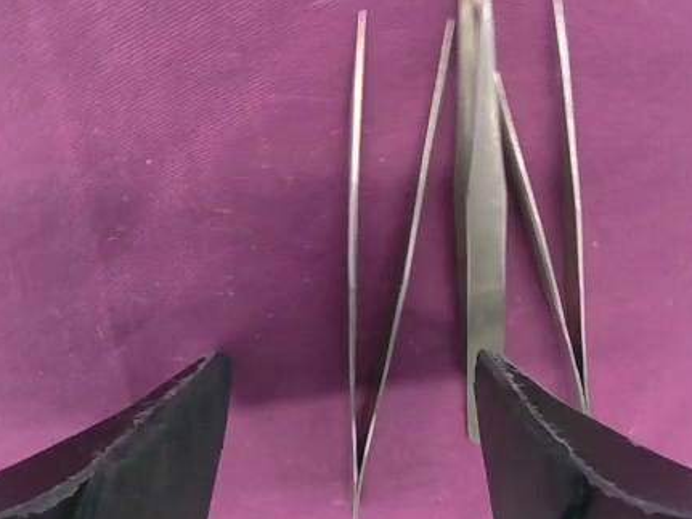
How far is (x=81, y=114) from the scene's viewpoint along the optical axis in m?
0.124

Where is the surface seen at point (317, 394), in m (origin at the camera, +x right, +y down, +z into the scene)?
(-0.007, 0.035, 0.161)

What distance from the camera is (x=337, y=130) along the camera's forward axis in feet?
0.429

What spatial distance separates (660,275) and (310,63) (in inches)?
4.05

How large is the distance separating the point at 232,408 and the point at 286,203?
58mm

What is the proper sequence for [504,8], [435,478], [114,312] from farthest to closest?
[435,478]
[114,312]
[504,8]

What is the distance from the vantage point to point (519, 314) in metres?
0.157

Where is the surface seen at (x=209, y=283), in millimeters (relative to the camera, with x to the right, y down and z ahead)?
(-31, 5, 144)

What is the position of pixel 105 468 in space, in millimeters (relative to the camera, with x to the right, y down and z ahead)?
(-32, 28, 84)

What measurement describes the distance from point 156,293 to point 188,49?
54 millimetres

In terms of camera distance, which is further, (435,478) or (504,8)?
(435,478)

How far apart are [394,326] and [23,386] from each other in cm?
8.8

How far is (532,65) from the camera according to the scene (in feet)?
0.420

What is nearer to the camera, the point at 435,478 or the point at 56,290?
the point at 56,290

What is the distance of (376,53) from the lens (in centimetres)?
12.4

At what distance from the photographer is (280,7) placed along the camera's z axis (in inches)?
4.67

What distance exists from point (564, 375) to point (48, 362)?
0.130 metres

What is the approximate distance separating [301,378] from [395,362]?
0.024m

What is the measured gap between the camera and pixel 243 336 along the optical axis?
0.151 meters

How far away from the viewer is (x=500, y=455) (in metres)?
0.118

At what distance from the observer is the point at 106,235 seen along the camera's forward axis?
0.136m

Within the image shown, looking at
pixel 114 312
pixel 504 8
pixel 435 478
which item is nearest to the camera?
pixel 504 8

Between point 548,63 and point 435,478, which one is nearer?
point 548,63
